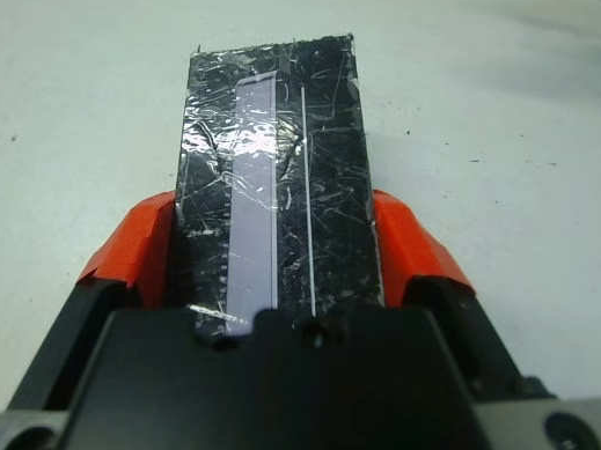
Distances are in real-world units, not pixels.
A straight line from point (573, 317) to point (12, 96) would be two hundred ninety-seven millimetres long.
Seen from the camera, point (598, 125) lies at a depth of two hundred fourteen millimetres.
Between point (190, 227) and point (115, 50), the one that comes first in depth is point (190, 227).
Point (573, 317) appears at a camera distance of one hundred forty-seven millimetres.
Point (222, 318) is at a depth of ninety-five millimetres.
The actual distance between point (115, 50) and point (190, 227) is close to one hundred seventy-three millimetres.
